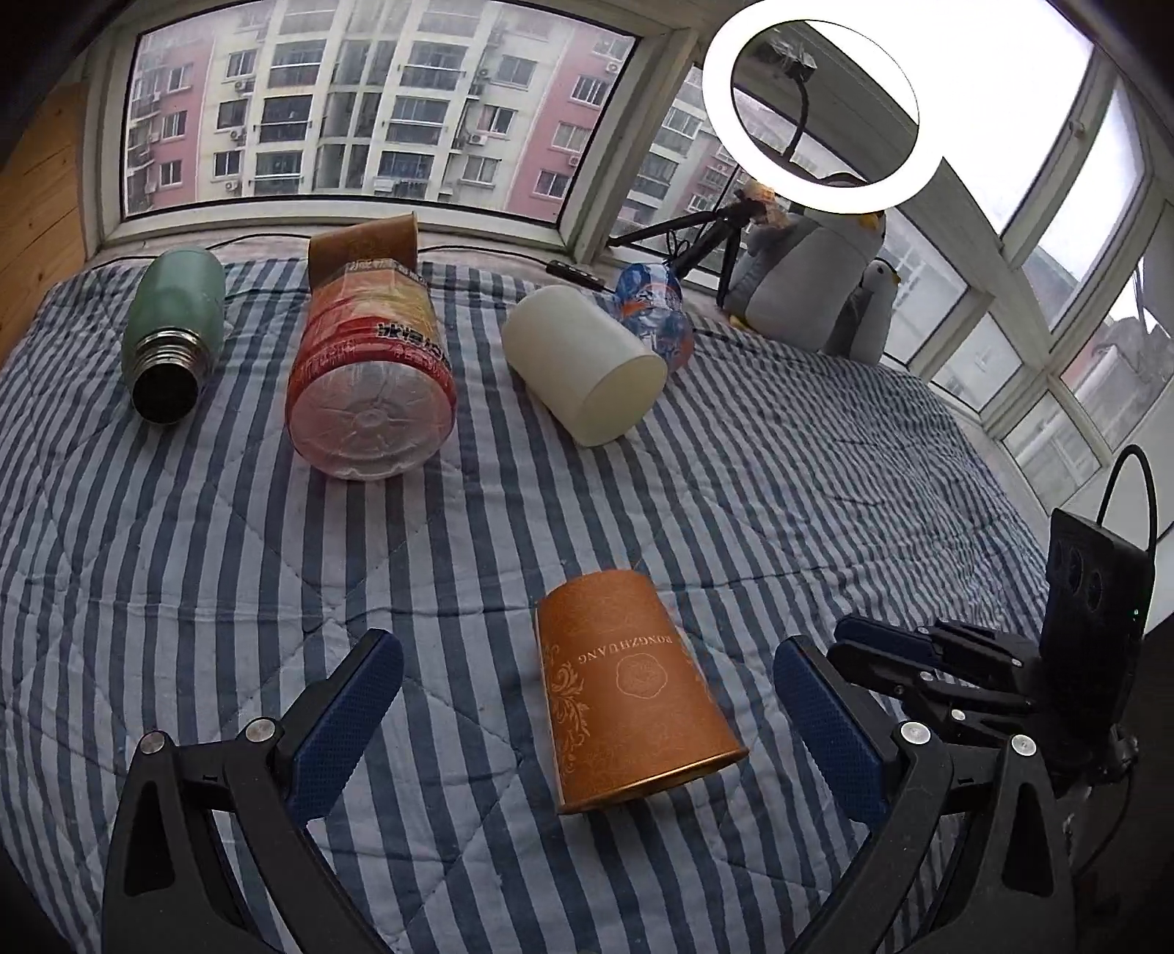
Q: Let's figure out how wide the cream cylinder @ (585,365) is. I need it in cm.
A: 6.7 centimeters
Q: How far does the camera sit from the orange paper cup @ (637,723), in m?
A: 0.131 meters
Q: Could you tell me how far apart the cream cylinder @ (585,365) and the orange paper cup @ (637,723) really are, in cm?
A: 18.6 centimeters
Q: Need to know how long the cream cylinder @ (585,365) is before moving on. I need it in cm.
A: 11.0 centimeters
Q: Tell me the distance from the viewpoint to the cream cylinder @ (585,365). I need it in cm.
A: 24.4 centimeters
